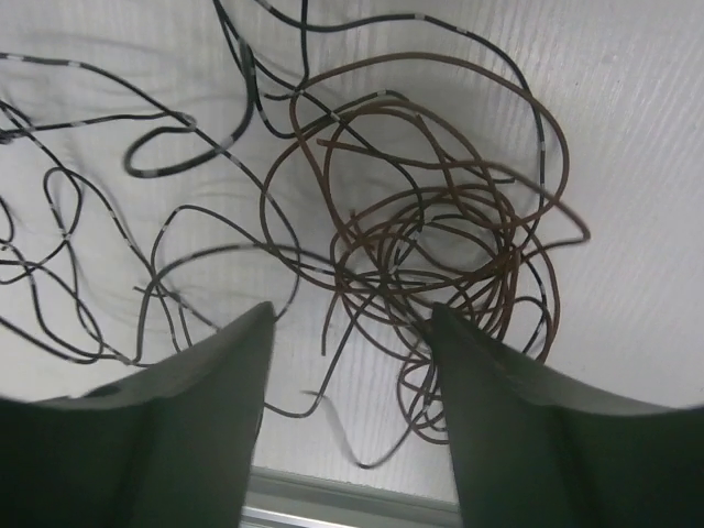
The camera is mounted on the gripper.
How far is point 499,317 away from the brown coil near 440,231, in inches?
Roughly 1.6 inches in a straight line.
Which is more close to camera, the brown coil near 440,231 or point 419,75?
Looks like point 419,75.
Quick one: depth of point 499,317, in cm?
I'd say 16.3 centimetres.
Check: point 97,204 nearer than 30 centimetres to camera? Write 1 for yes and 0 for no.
1
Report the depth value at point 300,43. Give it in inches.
Maybe 5.2 inches.
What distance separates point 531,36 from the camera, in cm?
It's roughly 12.3 centimetres from the lens.
